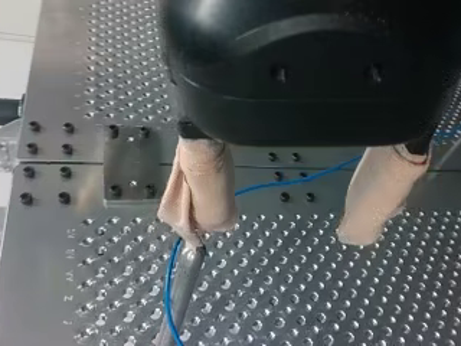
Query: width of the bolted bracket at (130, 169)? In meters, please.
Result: around 0.050 meters
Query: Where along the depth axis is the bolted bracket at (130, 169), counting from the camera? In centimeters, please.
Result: around 42.5 centimeters
